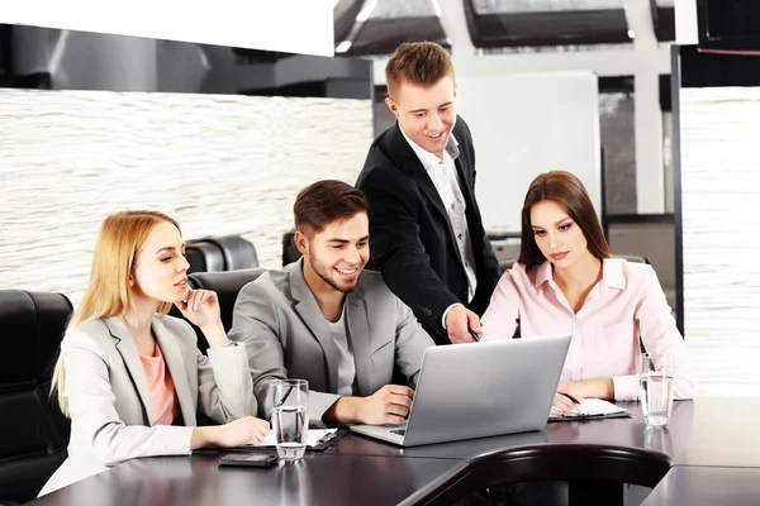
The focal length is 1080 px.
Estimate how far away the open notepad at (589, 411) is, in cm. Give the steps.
Edge pixels: (548, 419), (630, 414)
Physical size ≈ 19.3 cm
Apparent size = √((630 - 548)² + (419 - 414)²) = 82 px
Depth = focal length × physical size / apparent size = 1080 × 19.3 / 82 = 254.2 cm
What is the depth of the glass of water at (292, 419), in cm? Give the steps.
Edge pixels: (290, 379), (290, 460)
Physical size ≈ 16.0 cm
Apparent size = 460 - 379 = 81 px
Depth = focal length × physical size / apparent size = 1080 × 16.0 / 81 = 213.3 cm
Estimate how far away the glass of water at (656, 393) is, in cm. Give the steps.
Edge pixels: (650, 354), (650, 427)
Physical size ≈ 16.0 cm
Apparent size = 427 - 354 = 73 px
Depth = focal length × physical size / apparent size = 1080 × 16.0 / 73 = 236.7 cm
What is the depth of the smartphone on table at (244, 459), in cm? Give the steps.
Edge pixels: (219, 460), (277, 460)
Physical size ≈ 11.4 cm
Apparent size = 277 - 219 = 58 px
Depth = focal length × physical size / apparent size = 1080 × 11.4 / 58 = 212.3 cm
